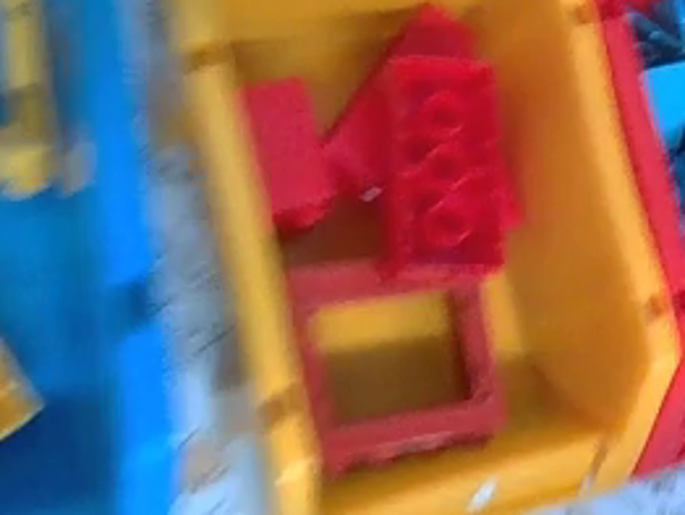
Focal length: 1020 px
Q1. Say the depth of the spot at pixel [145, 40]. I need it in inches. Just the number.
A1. 13.3

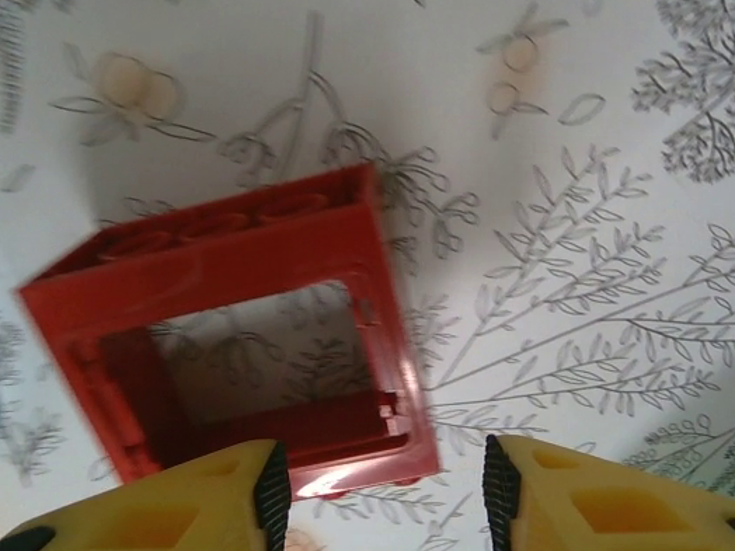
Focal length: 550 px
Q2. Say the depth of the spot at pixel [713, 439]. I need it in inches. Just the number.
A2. 5.7

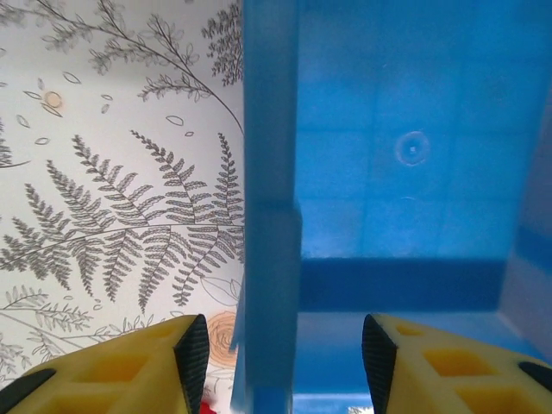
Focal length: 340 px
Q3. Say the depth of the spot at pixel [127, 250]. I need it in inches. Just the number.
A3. 7.2

